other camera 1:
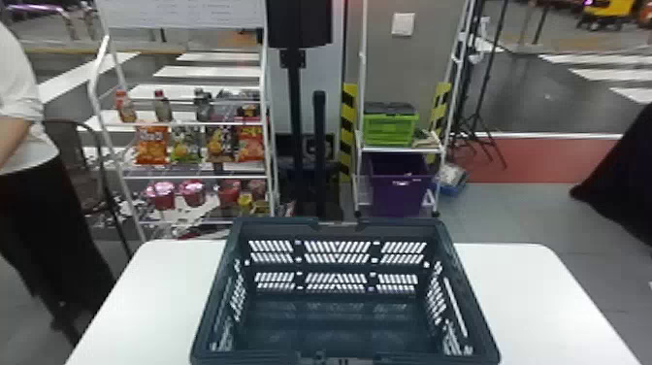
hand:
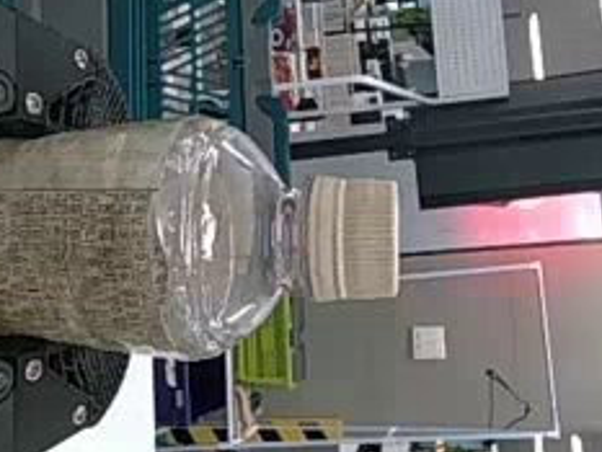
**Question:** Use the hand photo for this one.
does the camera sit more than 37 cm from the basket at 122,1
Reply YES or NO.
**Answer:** YES

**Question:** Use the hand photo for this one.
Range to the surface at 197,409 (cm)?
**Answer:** It's 192 cm away.

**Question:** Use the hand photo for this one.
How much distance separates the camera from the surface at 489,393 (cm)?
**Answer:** Its depth is about 206 cm.

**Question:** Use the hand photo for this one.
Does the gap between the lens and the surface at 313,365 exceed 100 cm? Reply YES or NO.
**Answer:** YES

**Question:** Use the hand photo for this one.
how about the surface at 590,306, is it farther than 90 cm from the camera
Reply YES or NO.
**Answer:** YES

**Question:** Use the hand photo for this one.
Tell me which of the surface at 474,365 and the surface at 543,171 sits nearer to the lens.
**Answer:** It's the surface at 543,171.

